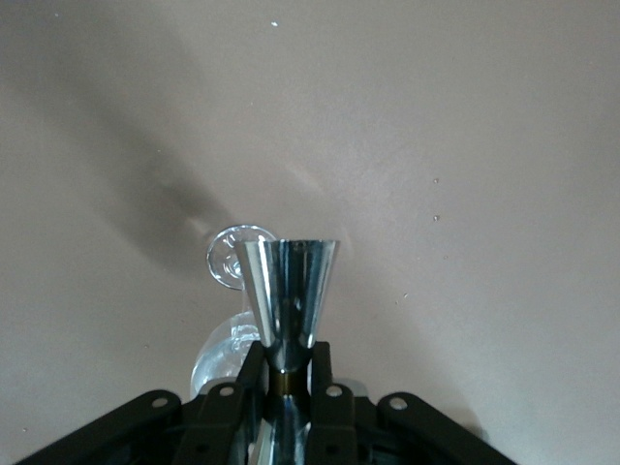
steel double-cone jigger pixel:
<288, 288>
